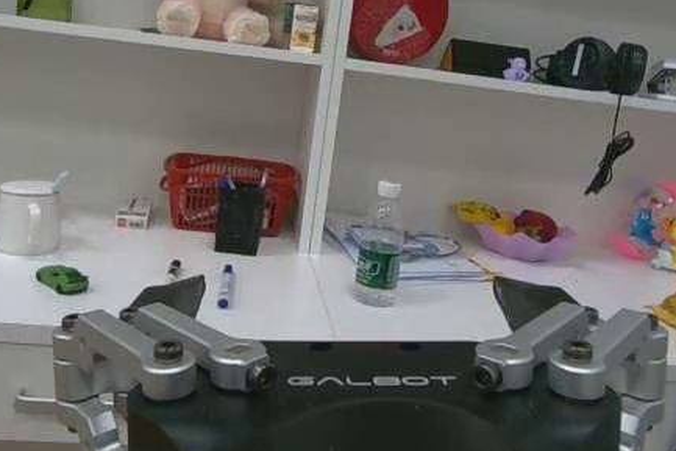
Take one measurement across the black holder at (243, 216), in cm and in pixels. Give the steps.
Physical size: about 7.7 cm
Endpoints: (218, 214), (264, 219)
Size in the image = sqrt((264 - 218)^2 + (219 - 214)^2) = 46 px
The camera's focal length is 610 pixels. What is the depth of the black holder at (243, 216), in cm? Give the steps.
Depth = focal length * physical size / size in the image = 610 * 7.7 / 46 = 102.1 cm
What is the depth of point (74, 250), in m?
0.942
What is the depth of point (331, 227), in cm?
118.2
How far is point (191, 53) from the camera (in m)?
1.187
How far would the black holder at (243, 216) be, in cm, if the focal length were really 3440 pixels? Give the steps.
Depth = focal length * physical size / size in the image = 3440 * 7.7 / 46 = 575.8 cm
